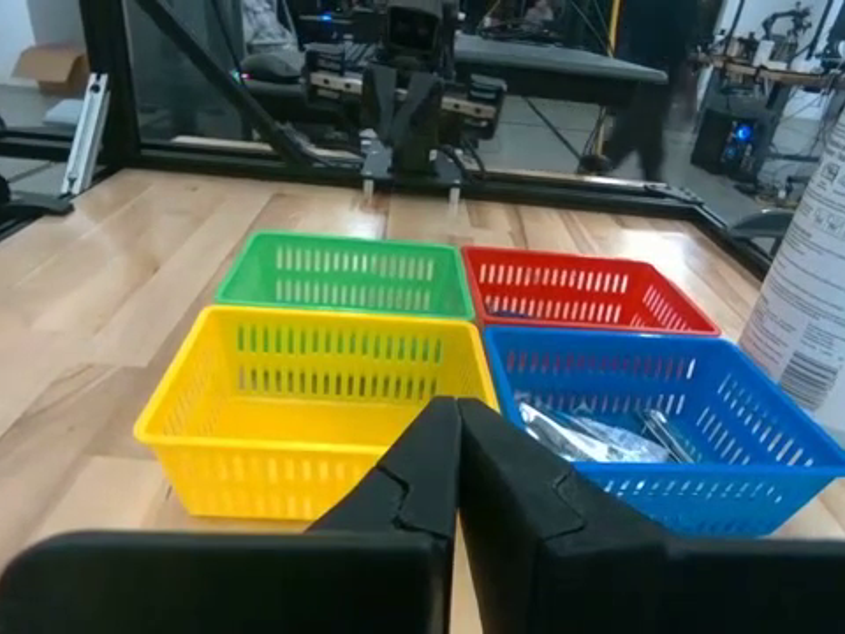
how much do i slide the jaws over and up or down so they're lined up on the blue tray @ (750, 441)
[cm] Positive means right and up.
16.8, -10.8
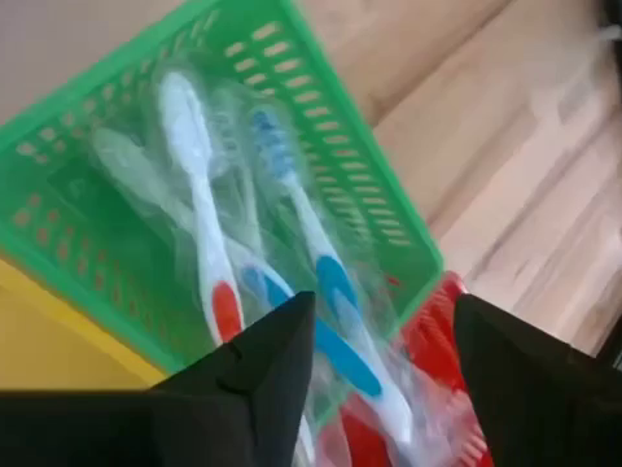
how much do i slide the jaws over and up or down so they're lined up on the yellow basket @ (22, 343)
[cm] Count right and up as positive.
-13.7, -3.7
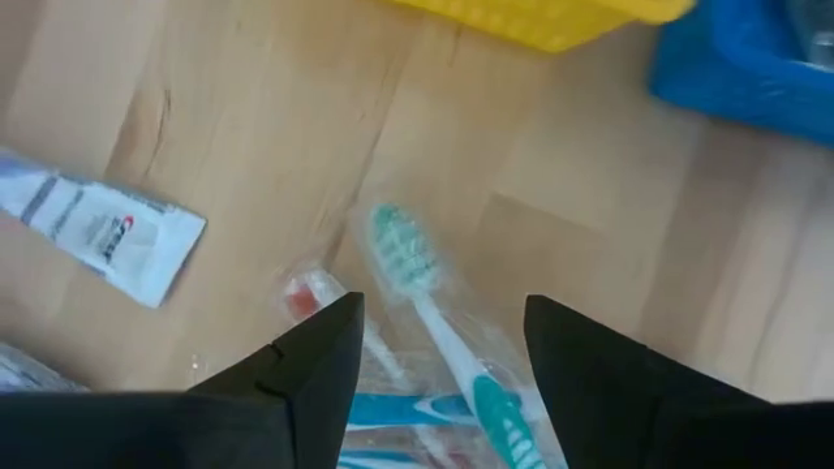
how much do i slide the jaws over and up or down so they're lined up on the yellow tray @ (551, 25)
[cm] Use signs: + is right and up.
3.1, 7.1
